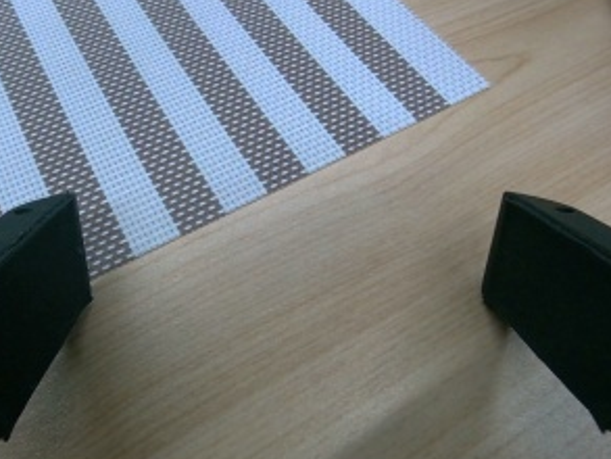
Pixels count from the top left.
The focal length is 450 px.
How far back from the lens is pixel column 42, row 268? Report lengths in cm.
The photo places pixel column 42, row 268 at a depth of 6.8 centimetres.
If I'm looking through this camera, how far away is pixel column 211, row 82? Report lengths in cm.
Measured from the camera, pixel column 211, row 82 is 12.2 centimetres away.
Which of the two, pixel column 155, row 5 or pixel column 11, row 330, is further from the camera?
From the camera's viewpoint, the farther of pixel column 155, row 5 and pixel column 11, row 330 is pixel column 155, row 5.
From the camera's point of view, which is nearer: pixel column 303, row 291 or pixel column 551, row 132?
In the comparison between pixel column 303, row 291 and pixel column 551, row 132, the closer to the camera is pixel column 303, row 291.
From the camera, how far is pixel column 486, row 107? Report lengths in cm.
The distance between the camera and pixel column 486, row 107 comes out to 12.7 centimetres.
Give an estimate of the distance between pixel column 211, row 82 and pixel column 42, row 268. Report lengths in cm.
The real-world distance between pixel column 211, row 82 and pixel column 42, row 268 is approximately 7.3 centimetres.
